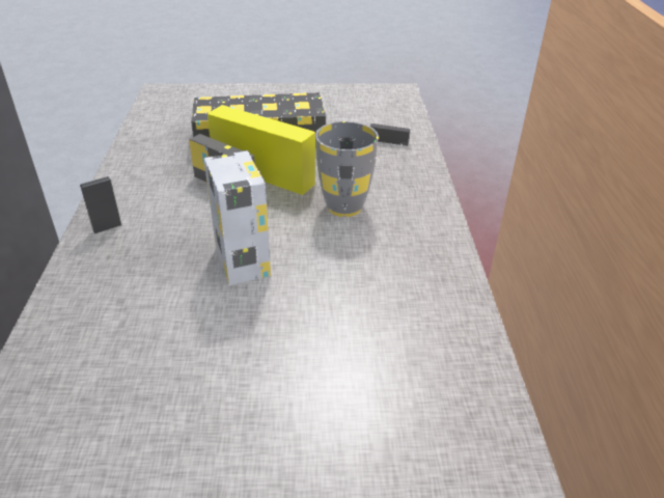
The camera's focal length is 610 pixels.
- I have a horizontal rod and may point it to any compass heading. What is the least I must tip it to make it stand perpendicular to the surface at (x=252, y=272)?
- 0°
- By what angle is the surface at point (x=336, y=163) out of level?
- 88°
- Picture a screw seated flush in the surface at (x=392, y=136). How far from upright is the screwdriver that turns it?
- 90°
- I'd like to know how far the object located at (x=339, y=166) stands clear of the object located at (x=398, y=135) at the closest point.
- 16.5 centimetres
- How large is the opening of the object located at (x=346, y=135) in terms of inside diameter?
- 7.5 centimetres
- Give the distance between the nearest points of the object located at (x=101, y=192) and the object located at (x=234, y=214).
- 13.8 centimetres
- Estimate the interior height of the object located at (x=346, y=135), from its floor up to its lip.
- 10.1 centimetres
